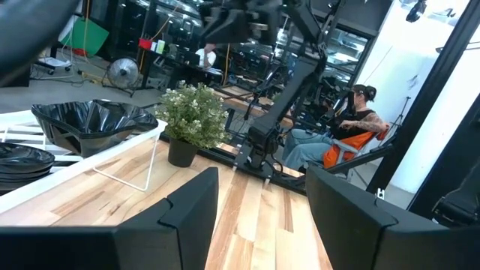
the squarish black plate at pixel [24, 160] forward distance from tips along the approach axis	9.9 centimeters
the squarish black plate at pixel [24, 160] horizontal side vs hand	left
